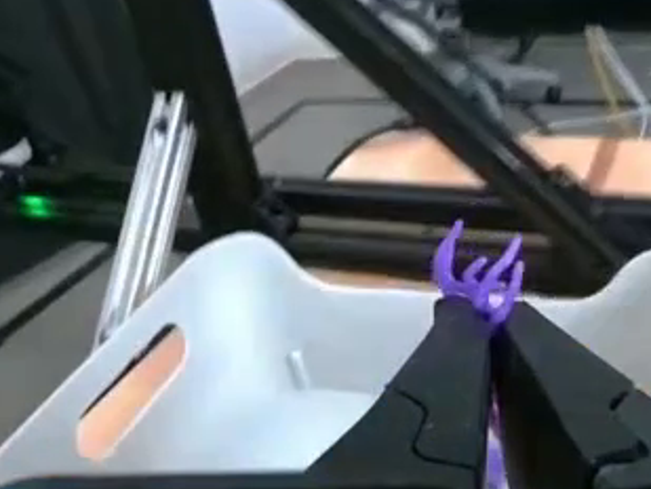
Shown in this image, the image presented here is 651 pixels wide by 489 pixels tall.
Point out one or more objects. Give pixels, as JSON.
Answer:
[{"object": "clear bin", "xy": [253, 359]}]

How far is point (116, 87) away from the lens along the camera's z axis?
2.358m

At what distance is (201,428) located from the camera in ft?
0.908

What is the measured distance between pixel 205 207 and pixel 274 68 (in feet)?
10.540

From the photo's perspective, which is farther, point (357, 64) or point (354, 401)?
point (357, 64)

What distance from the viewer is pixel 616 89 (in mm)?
2352

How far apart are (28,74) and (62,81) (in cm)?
175.6

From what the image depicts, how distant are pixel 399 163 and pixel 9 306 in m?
1.913

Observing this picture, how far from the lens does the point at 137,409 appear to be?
0.262 m

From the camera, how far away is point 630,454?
5.8 cm

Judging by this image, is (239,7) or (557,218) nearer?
(557,218)

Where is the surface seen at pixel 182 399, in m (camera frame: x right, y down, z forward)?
(-0.052, 0.058, 0.270)

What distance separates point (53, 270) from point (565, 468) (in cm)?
236.0

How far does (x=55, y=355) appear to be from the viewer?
1.898m

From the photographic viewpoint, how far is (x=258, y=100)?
3286mm

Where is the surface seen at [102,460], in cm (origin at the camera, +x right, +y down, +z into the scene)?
(-7.0, 6.9, 23.6)

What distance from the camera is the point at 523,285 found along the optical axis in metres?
0.336

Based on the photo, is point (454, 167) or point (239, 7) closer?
point (454, 167)
